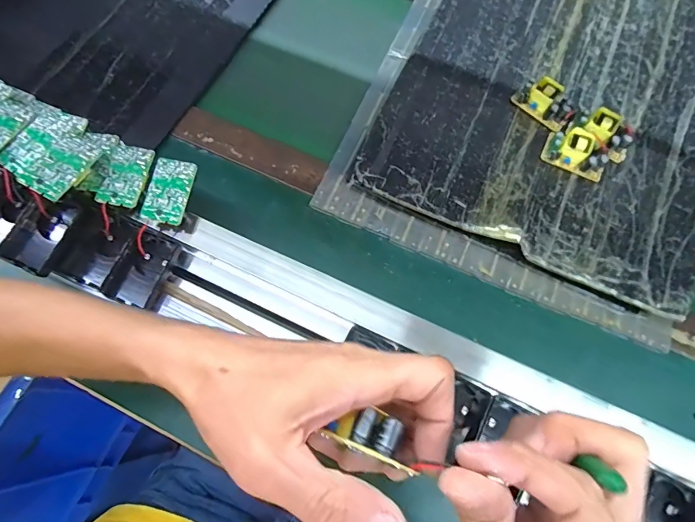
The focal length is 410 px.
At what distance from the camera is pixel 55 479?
1.831 ft

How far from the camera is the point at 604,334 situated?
43.4 centimetres

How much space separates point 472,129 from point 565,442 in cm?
36.7

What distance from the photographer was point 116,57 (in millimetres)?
516

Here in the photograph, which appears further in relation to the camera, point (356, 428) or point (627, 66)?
point (627, 66)

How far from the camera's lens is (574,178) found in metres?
0.45

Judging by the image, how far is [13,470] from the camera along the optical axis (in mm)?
471

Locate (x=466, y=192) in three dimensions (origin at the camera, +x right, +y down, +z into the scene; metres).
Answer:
(0.125, -0.072, 0.440)

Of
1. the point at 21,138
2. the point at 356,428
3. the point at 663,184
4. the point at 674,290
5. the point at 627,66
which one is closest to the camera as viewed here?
the point at 356,428

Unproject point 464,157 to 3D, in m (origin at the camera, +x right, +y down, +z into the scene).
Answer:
(0.127, -0.113, 0.454)

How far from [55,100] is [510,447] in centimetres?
59.2

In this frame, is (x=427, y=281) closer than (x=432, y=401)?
No

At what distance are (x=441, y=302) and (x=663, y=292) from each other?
0.676 feet

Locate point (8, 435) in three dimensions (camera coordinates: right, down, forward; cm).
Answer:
(-38.6, 19.8, 43.9)

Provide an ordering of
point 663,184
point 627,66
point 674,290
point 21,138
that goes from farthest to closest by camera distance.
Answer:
point 627,66 > point 663,184 > point 674,290 > point 21,138

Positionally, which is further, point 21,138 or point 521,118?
point 521,118

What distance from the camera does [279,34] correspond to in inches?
21.76

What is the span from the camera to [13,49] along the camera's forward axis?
1.802 ft

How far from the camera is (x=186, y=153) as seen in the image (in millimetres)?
491

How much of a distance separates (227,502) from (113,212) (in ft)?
1.13

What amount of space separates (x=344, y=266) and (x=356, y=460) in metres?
0.26

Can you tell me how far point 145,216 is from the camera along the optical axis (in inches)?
14.35

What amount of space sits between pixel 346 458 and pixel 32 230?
0.35 metres
